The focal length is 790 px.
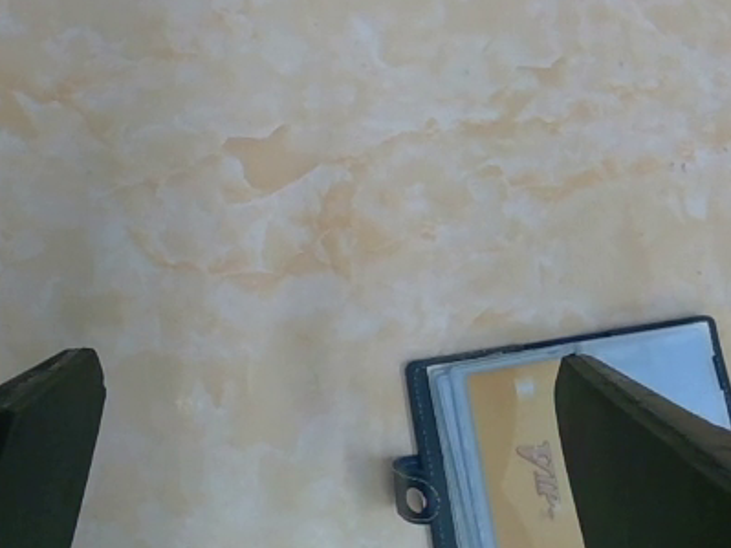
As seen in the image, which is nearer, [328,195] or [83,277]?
[83,277]

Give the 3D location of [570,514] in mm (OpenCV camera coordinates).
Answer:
(88, 104, 348)

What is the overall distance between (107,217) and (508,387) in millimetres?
188

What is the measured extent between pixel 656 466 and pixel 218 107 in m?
0.28

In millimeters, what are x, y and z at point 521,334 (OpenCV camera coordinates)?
(71, 28, 370)

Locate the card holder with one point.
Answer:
(651, 365)

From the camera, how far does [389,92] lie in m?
0.37

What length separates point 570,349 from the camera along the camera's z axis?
1.196 feet

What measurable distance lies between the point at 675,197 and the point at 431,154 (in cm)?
12.9

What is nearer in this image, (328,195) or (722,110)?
(328,195)

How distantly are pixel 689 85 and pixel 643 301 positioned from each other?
0.392ft

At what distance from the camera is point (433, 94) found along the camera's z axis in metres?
0.38

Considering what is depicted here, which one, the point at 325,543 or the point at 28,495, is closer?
the point at 28,495

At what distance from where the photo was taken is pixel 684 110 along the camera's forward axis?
0.41 meters

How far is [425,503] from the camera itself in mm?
325

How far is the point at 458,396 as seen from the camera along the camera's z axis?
1.129 feet

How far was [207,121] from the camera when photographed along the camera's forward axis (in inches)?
13.65

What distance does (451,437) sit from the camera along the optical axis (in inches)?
13.44
